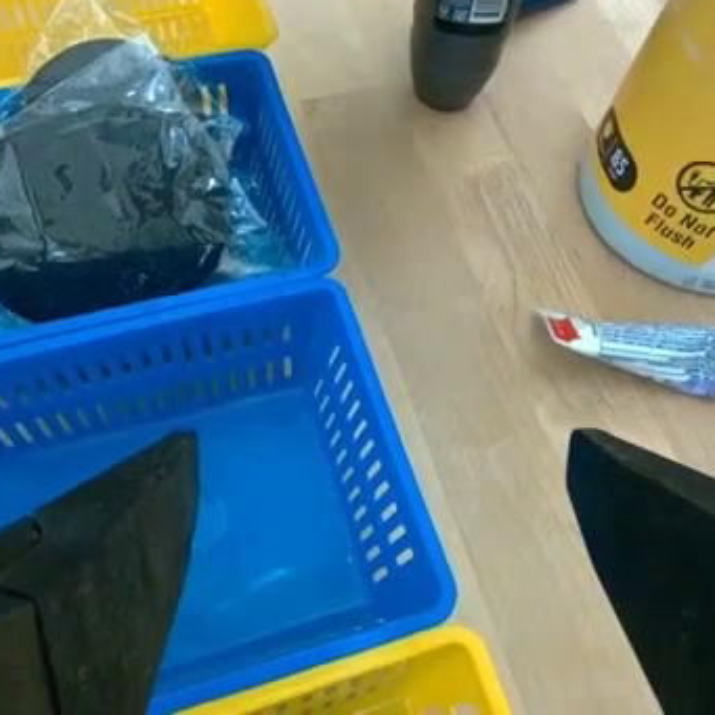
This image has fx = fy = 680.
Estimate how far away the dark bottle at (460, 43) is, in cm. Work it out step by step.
Physical size ~ 4.3 cm
Edges: (411, 40), (503, 47)
Size in the image = sqrt((503 - 411)**2 + (47 - 40)**2) = 92 px
Distance from the camera = focal length * physical size / size in the image = 680 * 4.3 / 92 = 31.8 cm
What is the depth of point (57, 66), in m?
0.246
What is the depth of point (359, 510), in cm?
23.3
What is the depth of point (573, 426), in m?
0.270
